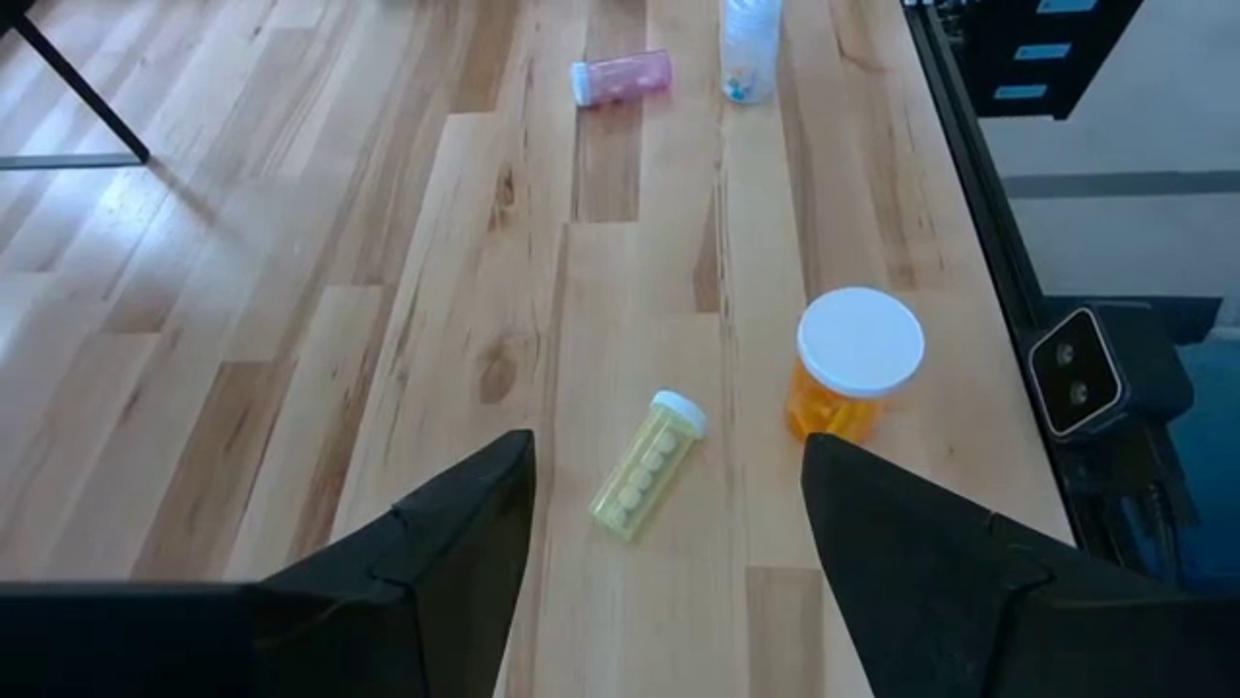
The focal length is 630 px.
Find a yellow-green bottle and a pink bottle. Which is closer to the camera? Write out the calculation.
Yellow-green bottle: at (648, 462), depth ≈ 28.4 cm
Pink bottle: at (620, 78), depth ≈ 40.3 cm
Comparison: 28.4 < 40.3
Closer: yellow-green bottle
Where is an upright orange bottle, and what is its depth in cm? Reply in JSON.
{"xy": [855, 365], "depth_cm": 22.8}
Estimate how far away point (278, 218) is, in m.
0.383
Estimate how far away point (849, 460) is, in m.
0.092
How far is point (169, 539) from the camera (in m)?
0.282
